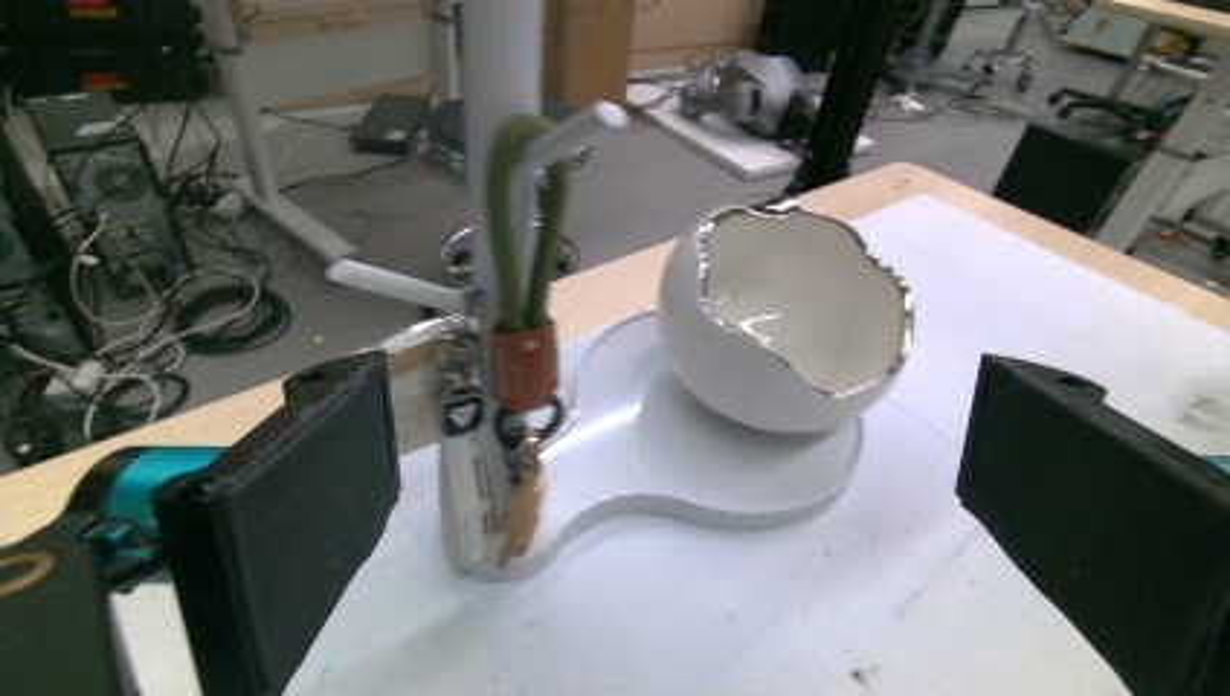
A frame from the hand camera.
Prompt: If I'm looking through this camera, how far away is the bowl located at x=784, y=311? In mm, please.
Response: 391

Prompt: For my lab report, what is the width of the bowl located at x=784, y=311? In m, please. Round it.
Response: 0.12

